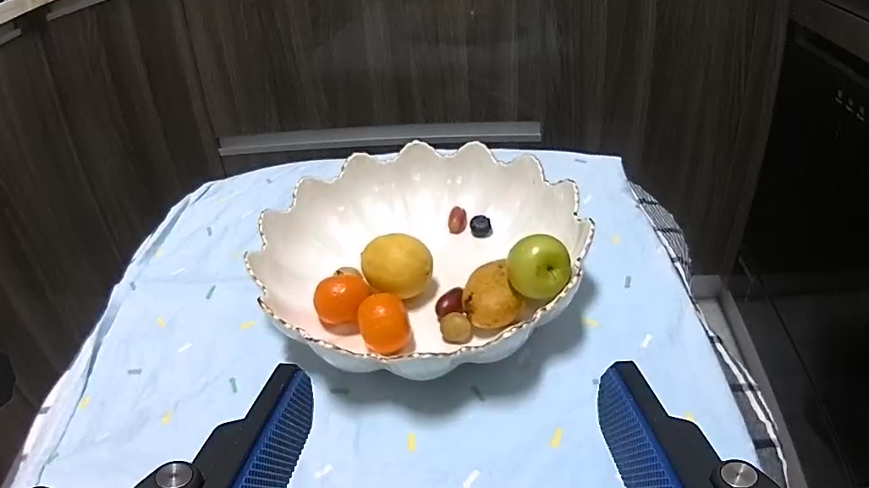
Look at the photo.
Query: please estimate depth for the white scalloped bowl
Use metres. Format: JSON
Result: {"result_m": 0.524}
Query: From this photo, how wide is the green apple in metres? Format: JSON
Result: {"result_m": 0.047}
